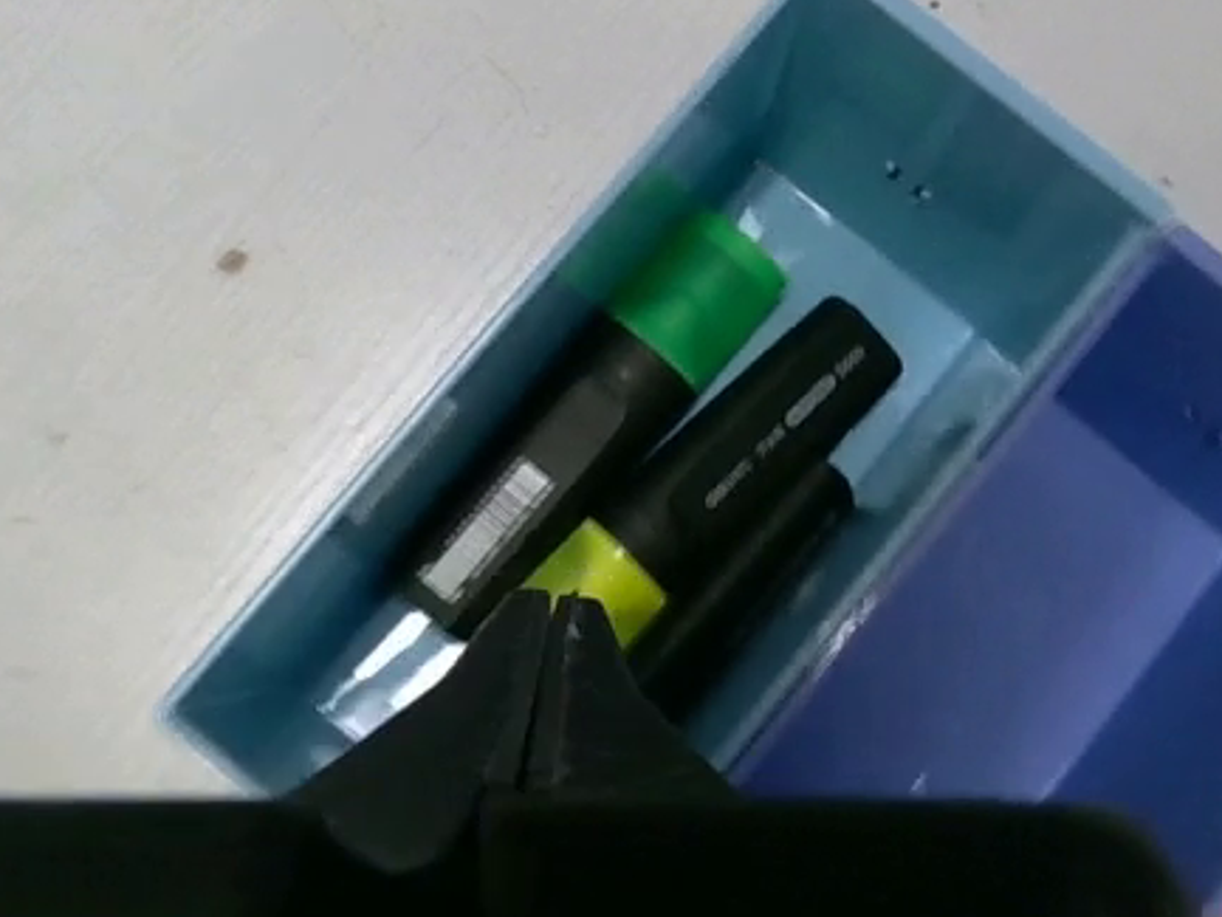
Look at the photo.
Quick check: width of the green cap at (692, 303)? I'd estimate 3.2 cm.
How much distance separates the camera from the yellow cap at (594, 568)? 22.4 cm, roughly.
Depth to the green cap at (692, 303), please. It's roughly 23.2 cm from the lens.
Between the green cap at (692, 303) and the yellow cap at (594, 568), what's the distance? Straight line: 5.9 cm.
